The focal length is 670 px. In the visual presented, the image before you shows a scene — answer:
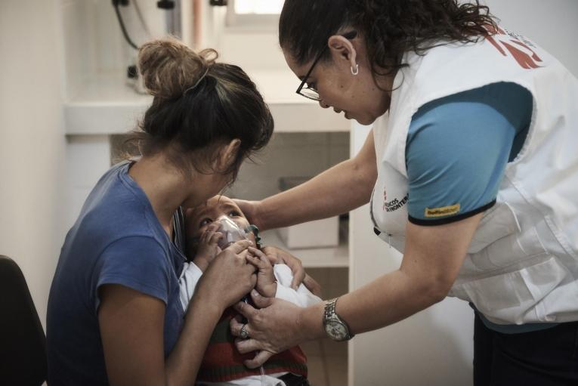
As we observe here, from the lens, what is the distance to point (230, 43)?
125 inches

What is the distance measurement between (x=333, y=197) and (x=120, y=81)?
1.40 metres

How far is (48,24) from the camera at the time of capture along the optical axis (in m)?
2.20

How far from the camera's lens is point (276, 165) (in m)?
2.88

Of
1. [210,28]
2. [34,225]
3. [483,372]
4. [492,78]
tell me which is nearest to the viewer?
[492,78]

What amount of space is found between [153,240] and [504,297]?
70 cm

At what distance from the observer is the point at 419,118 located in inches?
44.9

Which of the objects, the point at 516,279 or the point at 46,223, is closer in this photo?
the point at 516,279

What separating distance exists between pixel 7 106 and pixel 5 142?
10cm

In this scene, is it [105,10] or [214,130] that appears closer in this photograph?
[214,130]

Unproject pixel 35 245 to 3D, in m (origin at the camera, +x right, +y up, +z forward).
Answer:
(-0.79, -0.16, 2.07)

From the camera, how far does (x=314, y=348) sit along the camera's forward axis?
3145 mm

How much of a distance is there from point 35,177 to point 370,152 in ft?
3.44

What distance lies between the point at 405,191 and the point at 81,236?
2.01 feet

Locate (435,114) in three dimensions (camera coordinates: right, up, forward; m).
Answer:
(0.25, 0.13, 1.12)

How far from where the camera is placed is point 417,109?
1145 millimetres

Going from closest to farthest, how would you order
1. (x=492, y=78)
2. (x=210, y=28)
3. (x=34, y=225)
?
(x=492, y=78)
(x=34, y=225)
(x=210, y=28)

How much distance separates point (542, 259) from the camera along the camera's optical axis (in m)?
1.29

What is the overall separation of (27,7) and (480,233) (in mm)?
1493

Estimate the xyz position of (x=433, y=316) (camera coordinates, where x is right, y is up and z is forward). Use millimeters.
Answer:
(487, -418, 2258)

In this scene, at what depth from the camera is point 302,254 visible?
2.49 m

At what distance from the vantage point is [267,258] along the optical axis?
1.56 meters

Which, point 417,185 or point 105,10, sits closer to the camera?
point 417,185
